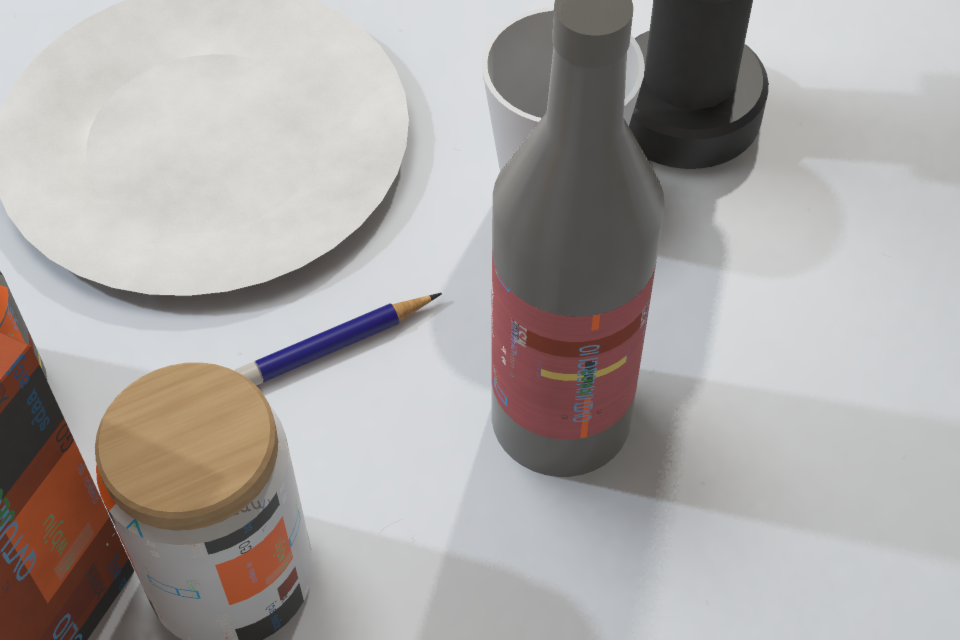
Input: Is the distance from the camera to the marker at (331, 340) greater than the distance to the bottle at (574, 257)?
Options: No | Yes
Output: Yes
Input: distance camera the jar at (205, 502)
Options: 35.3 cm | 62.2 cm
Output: 62.2 cm
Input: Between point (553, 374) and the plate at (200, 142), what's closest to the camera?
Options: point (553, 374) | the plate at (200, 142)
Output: point (553, 374)
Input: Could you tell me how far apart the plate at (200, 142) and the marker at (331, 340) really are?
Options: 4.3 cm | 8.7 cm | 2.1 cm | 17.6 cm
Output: 17.6 cm
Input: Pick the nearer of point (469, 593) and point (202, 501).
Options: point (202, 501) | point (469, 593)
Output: point (202, 501)
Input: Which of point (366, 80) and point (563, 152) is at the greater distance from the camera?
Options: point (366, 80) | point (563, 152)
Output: point (366, 80)
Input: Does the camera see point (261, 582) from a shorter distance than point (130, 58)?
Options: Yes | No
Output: Yes
